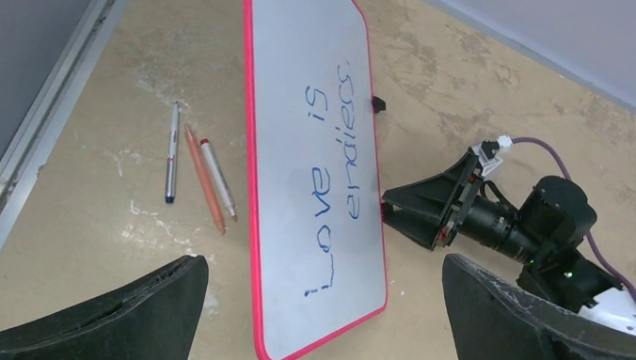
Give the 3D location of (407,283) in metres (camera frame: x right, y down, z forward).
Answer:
(0.130, 0.149, 0.572)

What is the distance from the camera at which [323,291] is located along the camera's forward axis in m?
0.37

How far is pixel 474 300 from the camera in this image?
109mm

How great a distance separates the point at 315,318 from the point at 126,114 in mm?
358

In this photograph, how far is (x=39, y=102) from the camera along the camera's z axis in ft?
1.70

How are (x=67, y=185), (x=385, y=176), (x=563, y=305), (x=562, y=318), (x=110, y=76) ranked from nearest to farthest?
1. (x=562, y=318)
2. (x=563, y=305)
3. (x=67, y=185)
4. (x=110, y=76)
5. (x=385, y=176)

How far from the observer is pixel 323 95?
1.405 ft

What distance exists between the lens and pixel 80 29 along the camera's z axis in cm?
54.7

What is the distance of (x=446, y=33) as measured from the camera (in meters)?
0.68

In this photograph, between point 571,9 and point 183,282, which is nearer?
point 183,282

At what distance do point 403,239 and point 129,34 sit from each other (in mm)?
462

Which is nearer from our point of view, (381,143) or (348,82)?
(348,82)

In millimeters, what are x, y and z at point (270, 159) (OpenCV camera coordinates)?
(-36, -16, 320)

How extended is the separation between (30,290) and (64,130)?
7.39 inches

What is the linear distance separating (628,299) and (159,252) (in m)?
0.53

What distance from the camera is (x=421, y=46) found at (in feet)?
2.17

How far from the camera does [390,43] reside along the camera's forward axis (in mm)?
646

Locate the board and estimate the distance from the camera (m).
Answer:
[310, 152], 0.384 m
